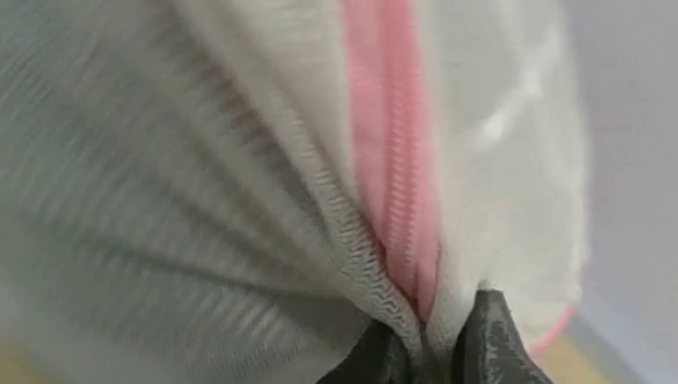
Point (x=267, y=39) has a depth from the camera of 14.4 cm.
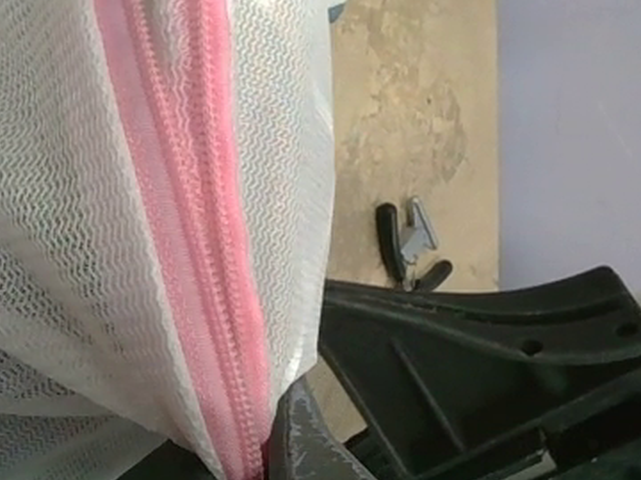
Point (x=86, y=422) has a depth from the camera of 12.0 cm.
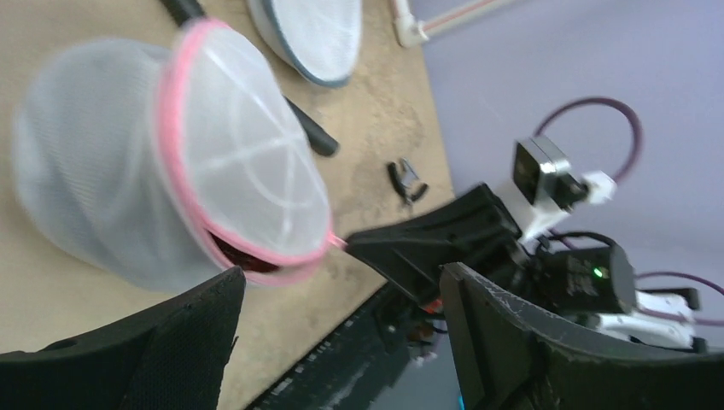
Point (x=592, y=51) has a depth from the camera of 58.7 cm.
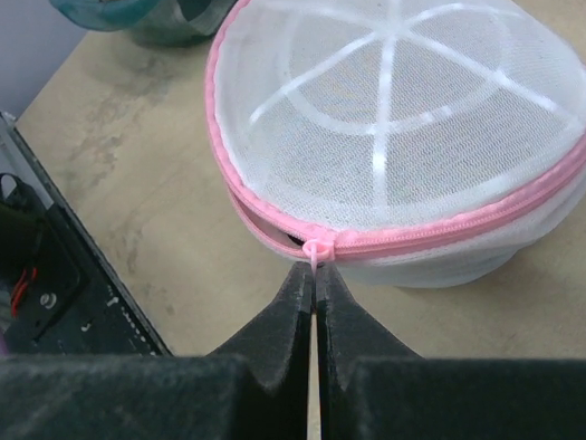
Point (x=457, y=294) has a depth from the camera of 25.7 cm.
